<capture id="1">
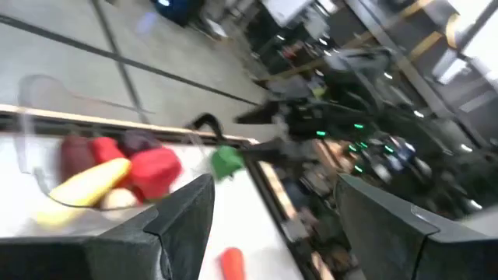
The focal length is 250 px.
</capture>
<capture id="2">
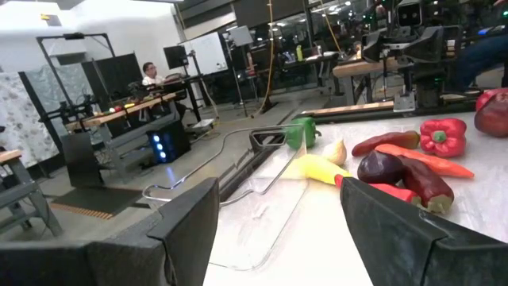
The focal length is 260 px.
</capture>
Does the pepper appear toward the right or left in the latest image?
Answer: Right.
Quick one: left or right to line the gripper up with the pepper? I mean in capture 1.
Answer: Left.
